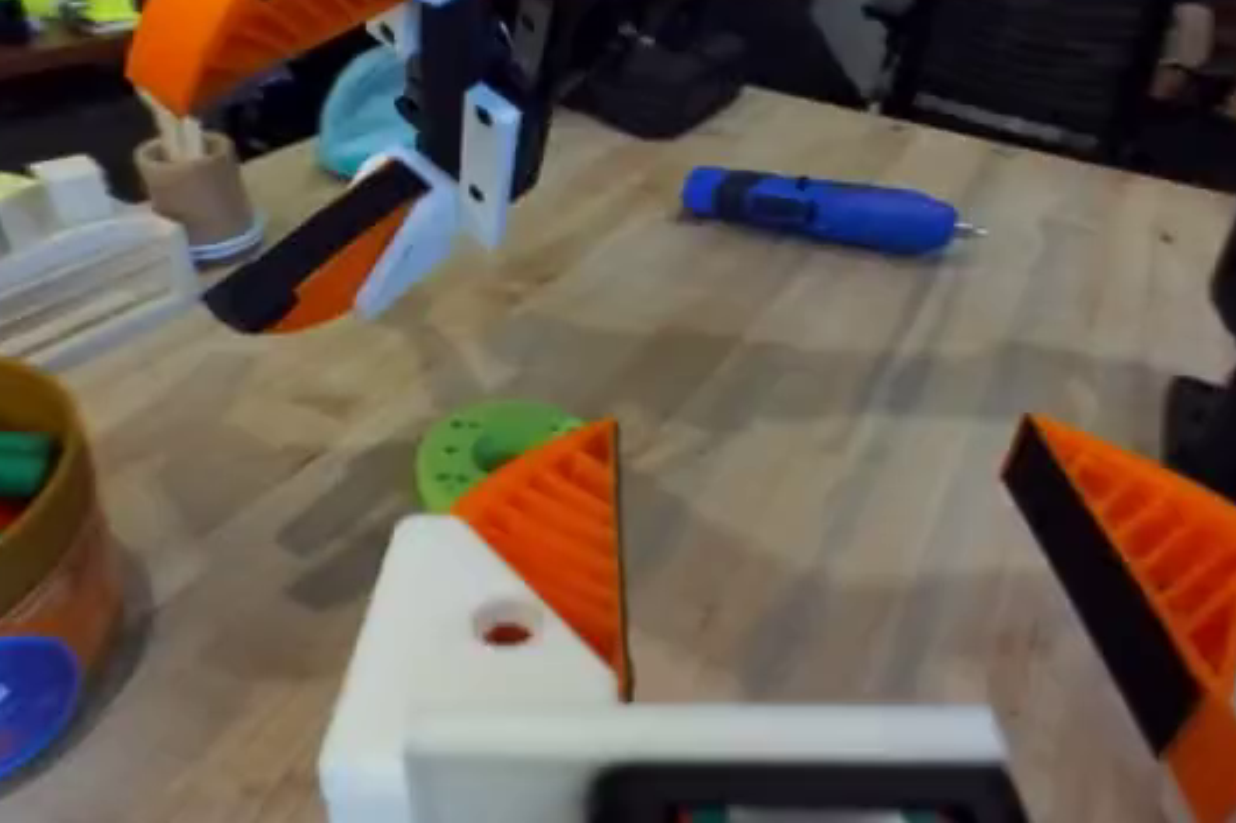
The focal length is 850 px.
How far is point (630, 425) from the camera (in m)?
0.460
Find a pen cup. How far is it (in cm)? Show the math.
Pixel: (199, 192)
Opposite edges: (147, 192), (239, 159)
Apparent size = √((239 − 147)² + (192 − 159)²) = 98 px
Physical size ≈ 6.0 cm
Depth = focal length × physical size ÷ apparent size = 850 × 6.0 ÷ 98 = 52.0 cm
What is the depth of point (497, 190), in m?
0.309
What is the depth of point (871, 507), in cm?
42.3
